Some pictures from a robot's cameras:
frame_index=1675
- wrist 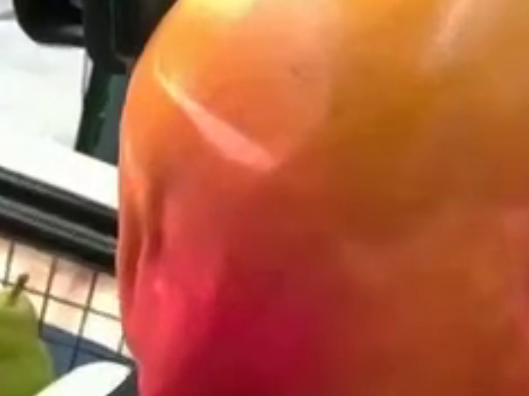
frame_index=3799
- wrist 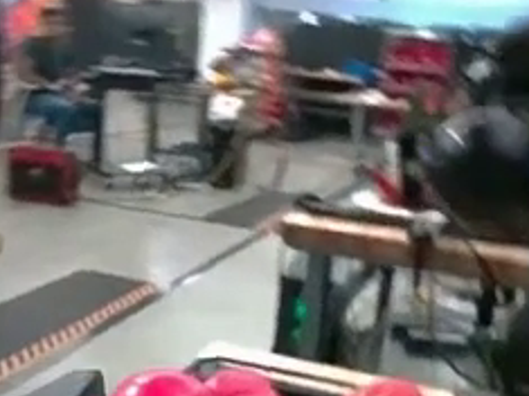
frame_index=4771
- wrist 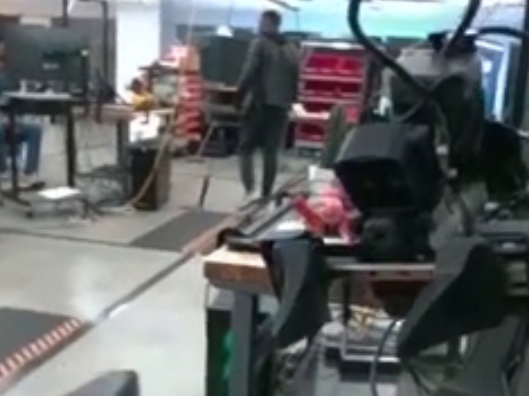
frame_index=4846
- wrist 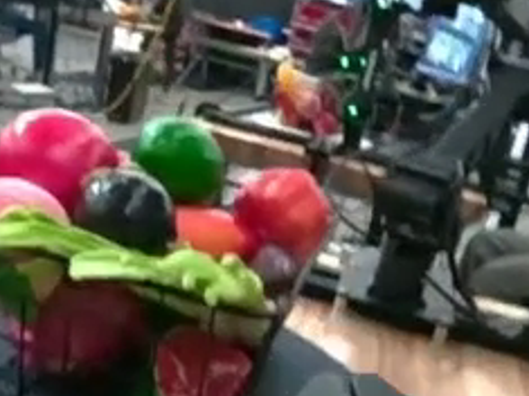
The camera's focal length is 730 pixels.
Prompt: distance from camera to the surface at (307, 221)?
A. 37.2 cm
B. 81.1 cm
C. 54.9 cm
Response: C

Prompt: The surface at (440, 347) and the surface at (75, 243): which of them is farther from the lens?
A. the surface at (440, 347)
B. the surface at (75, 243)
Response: A

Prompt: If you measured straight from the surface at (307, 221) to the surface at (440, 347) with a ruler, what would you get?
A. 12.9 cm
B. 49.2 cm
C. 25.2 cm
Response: C

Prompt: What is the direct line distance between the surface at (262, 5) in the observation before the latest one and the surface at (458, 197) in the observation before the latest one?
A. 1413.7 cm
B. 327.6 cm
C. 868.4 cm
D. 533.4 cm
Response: D

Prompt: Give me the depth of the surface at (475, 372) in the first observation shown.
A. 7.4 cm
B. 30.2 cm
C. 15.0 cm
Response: A

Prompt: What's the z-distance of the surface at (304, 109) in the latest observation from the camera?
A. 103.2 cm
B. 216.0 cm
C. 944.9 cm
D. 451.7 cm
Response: B

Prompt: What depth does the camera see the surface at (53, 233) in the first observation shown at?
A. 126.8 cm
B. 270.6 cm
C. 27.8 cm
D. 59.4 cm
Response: D

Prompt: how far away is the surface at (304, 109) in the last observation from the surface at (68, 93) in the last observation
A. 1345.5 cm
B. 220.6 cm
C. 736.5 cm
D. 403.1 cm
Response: D

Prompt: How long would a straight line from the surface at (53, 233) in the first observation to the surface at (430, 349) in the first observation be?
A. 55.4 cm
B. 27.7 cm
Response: A

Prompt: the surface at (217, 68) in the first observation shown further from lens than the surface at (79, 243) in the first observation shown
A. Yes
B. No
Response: B

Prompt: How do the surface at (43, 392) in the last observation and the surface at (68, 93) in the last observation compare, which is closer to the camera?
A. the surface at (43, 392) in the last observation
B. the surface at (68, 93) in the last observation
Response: A

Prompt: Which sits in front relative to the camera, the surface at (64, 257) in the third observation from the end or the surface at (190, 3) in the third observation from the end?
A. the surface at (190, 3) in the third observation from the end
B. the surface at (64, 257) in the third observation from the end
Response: B

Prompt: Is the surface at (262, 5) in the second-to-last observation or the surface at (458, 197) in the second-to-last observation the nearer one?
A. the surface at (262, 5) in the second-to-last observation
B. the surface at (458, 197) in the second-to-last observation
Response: B

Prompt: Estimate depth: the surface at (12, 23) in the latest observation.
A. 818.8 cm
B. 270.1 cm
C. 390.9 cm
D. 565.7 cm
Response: D

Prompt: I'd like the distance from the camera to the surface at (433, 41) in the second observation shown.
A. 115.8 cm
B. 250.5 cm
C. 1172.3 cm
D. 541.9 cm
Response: D

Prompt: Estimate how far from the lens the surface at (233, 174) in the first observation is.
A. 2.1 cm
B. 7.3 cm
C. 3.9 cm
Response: B

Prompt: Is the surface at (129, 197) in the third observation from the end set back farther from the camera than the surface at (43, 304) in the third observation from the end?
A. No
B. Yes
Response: B

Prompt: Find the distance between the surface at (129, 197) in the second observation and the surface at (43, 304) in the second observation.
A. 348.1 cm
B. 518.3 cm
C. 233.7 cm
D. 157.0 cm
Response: C

